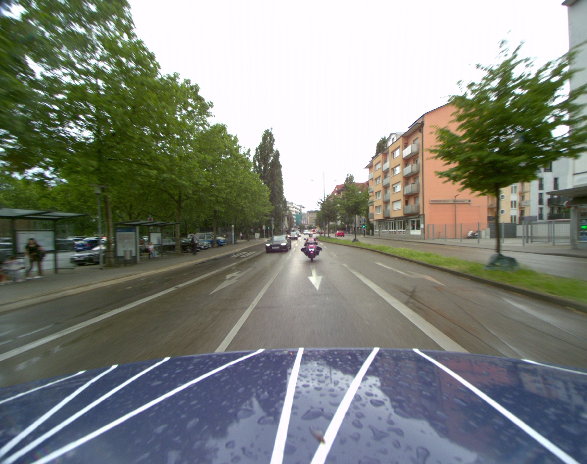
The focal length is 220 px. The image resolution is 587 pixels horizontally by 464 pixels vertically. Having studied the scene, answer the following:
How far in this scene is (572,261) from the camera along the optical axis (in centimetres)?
1080

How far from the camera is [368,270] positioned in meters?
8.99

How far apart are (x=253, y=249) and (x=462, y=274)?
65.7 ft

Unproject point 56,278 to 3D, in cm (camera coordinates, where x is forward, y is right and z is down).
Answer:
(1027, -1048, 208)

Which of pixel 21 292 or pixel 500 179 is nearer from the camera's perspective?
pixel 500 179

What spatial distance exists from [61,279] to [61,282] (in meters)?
1.23

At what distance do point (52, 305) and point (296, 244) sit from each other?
75.3 ft

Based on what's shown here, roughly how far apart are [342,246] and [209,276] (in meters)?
14.9

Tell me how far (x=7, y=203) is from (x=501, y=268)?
70.7 meters

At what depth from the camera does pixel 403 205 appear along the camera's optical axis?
113ft

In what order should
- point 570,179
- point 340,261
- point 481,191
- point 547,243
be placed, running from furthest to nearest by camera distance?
point 547,243, point 570,179, point 340,261, point 481,191

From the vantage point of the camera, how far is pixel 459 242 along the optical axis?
2363 cm

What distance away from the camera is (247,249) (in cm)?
2558

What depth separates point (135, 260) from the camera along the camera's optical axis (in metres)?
14.2

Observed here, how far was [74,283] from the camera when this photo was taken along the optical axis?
888 cm

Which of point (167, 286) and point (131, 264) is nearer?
point (167, 286)

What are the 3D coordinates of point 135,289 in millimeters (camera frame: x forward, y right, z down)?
(8088, -5573, 2029)

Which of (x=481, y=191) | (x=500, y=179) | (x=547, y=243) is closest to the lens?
(x=500, y=179)

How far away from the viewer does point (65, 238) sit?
1124cm

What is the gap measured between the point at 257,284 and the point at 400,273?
5250 millimetres

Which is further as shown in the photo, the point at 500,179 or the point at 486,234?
the point at 486,234

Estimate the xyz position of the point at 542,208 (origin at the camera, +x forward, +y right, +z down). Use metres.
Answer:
(40.93, 47.80, -4.47)

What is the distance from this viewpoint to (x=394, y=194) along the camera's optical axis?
37.3 meters
